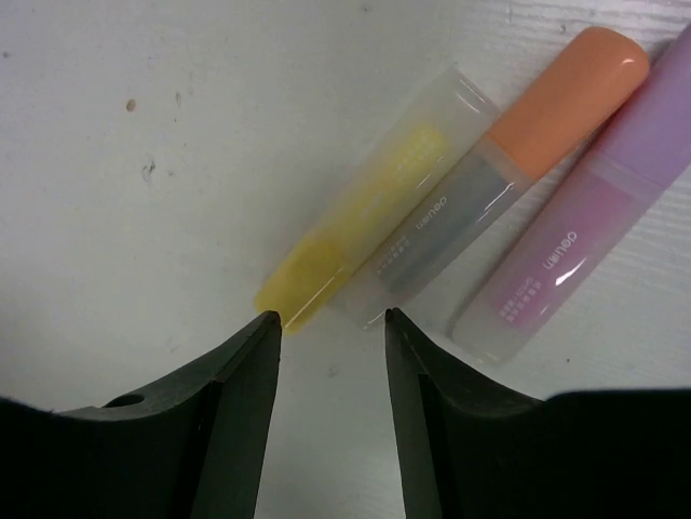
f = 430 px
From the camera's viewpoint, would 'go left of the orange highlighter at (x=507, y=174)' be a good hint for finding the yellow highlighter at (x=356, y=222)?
yes
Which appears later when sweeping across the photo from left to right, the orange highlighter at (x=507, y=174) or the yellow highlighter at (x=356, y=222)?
the orange highlighter
